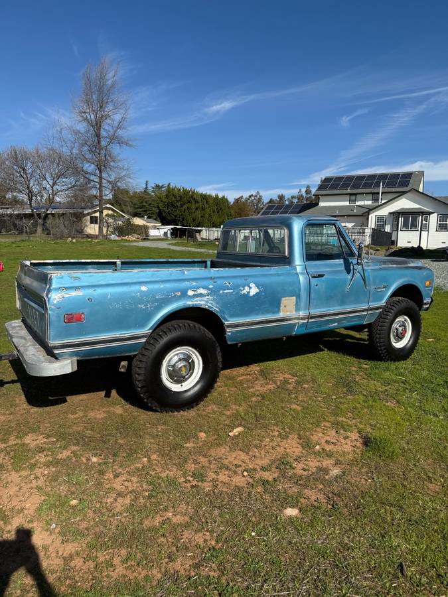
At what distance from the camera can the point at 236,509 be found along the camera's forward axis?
8.92 ft

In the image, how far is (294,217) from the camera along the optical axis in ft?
16.3

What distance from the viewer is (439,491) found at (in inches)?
115

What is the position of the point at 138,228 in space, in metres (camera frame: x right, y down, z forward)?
(-10.02, -8.19, 50.75)

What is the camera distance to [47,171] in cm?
4644

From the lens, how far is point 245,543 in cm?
242

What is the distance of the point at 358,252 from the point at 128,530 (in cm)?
380

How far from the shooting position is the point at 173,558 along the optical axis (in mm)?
2320

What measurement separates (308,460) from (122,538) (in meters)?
1.49

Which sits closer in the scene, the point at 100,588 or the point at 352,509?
the point at 100,588

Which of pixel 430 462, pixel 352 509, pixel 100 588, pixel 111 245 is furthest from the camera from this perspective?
pixel 111 245

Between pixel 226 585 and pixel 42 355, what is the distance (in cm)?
224

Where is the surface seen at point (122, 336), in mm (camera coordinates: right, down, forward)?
(-836, 314, 3572)

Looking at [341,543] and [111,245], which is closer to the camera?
[341,543]

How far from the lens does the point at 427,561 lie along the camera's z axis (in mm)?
2316

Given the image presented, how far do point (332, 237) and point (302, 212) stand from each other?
44151 mm

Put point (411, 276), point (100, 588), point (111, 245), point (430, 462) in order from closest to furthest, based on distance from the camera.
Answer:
point (100, 588), point (430, 462), point (411, 276), point (111, 245)

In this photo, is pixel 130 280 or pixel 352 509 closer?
pixel 352 509

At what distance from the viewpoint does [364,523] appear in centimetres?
260

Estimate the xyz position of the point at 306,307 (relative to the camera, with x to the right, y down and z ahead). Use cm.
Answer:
(89, 10, 468)

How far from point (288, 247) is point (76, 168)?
45711 mm

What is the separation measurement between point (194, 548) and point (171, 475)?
2.39 feet

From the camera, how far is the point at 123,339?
3.58m
